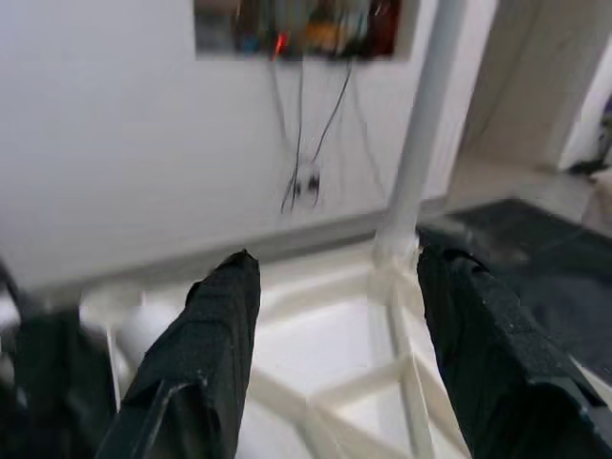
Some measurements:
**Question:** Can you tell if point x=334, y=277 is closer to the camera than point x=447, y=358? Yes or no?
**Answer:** No.

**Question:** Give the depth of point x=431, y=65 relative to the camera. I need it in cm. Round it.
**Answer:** 40

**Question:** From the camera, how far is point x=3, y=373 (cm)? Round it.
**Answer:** 32

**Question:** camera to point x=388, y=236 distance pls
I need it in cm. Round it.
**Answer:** 50

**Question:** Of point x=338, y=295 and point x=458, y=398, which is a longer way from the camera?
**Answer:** point x=338, y=295

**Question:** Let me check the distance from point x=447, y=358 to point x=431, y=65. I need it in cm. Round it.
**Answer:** 38

